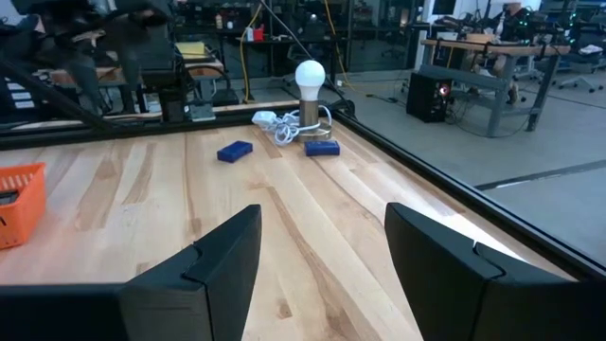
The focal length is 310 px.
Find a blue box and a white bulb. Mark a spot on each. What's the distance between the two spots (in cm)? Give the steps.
Blue box: at (228, 155), depth ≈ 53.5 cm
White bulb: at (310, 75), depth ≈ 59.6 cm
Gap across the image ≈ 21.2 cm
Depth gap = 59.6 - 53.5 = 6.1 cm
Distance = √(gap across the image² + depth gap²) = √(21.2² + 6.1²) = 22.1 cm
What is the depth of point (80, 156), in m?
0.558
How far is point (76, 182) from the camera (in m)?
0.473
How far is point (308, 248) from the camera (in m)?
0.342
